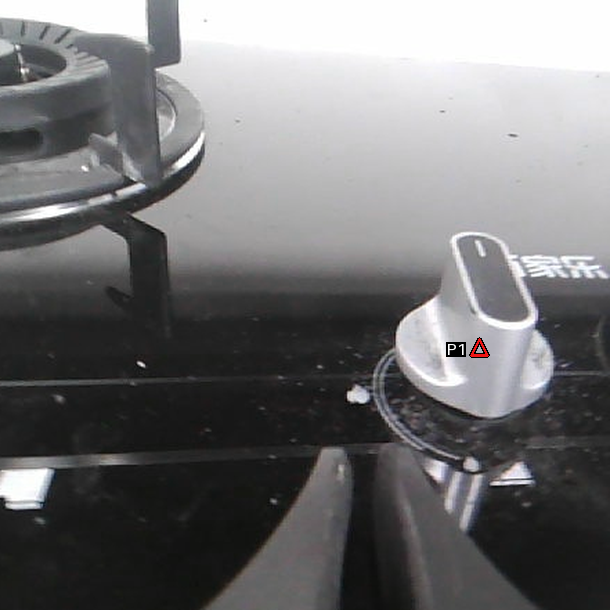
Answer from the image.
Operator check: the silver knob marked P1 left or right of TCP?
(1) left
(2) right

(2)

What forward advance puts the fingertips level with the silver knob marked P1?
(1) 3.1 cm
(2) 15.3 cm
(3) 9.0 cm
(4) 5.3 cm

(4)

